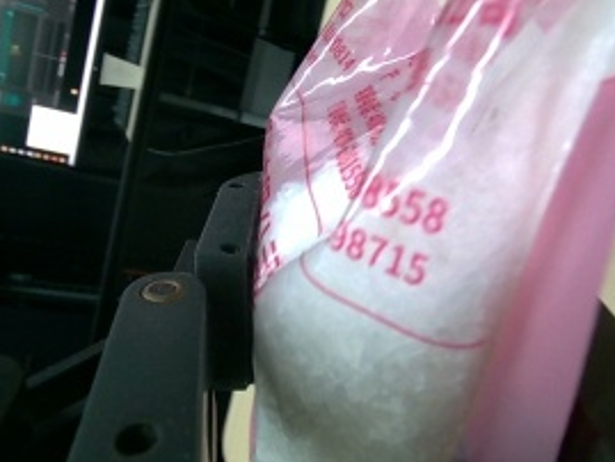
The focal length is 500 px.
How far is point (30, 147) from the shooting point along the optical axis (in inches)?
71.71

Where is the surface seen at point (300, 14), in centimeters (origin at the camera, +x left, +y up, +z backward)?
(1.7, 51.7, -116.8)

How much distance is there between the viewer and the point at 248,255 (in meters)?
0.091

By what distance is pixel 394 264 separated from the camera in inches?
2.39

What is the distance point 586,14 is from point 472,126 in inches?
0.64

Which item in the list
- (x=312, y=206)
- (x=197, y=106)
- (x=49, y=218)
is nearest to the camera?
(x=312, y=206)

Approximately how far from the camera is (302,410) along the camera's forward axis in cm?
7.1

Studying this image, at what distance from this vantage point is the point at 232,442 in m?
0.533

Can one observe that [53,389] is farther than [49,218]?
No

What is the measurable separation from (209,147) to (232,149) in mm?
117

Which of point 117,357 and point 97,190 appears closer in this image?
point 117,357

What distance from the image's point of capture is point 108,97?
1.844 metres

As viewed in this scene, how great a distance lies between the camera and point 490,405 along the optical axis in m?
0.061

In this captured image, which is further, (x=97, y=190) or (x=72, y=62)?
(x=97, y=190)

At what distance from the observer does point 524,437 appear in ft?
0.193

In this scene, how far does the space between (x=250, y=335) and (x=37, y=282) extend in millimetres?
2108

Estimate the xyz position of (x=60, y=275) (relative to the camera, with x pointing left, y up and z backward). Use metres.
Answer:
(1.000, -0.180, -1.995)

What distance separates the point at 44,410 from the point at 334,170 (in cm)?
5.6

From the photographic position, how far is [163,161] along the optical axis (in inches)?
68.98

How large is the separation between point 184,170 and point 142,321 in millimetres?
1873

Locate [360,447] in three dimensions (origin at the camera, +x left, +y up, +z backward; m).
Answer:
(-0.007, -0.029, -0.067)

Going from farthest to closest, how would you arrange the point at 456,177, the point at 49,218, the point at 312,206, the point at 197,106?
1. the point at 49,218
2. the point at 197,106
3. the point at 312,206
4. the point at 456,177

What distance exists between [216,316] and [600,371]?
57mm
